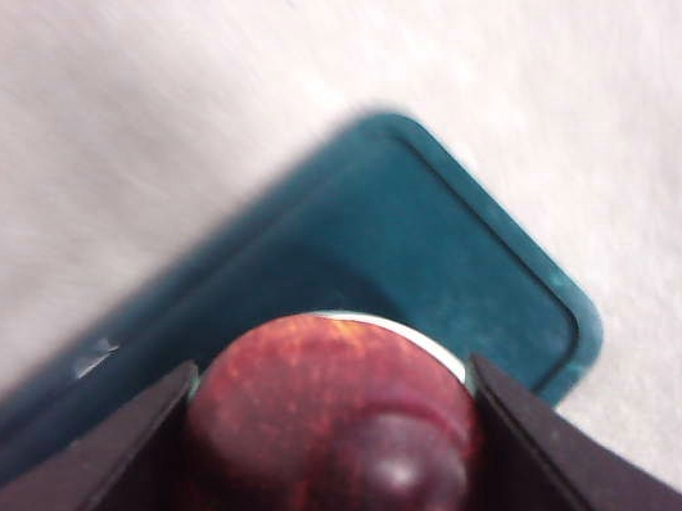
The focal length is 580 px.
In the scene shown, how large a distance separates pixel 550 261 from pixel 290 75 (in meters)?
0.16

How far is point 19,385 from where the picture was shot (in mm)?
249

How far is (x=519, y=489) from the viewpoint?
0.300ft

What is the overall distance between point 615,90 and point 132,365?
288mm

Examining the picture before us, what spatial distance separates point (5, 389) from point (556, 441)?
23.9 cm

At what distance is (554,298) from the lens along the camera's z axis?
286 millimetres

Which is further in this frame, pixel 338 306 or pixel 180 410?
pixel 338 306

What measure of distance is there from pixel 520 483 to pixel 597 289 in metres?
0.23

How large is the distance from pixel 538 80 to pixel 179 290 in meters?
0.22

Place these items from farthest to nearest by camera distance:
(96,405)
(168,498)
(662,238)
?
(662,238)
(96,405)
(168,498)

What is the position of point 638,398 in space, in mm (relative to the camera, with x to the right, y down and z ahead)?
(143, 69, 286)

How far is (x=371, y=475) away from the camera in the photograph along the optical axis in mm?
84

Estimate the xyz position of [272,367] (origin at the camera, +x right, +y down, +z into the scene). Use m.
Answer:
(-0.011, 0.018, 0.095)

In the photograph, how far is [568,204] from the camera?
0.30 metres

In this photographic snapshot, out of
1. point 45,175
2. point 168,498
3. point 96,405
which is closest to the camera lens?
point 168,498

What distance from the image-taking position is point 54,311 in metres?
0.26

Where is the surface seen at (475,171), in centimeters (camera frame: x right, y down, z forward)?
(7.0, -4.4, 30.1)

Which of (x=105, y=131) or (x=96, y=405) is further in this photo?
(x=105, y=131)

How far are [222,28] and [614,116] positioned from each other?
21.6 centimetres

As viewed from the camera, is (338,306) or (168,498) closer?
(168,498)

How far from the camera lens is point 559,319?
28.5cm

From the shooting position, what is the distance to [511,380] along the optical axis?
4.35 inches

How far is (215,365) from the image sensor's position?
0.11 metres
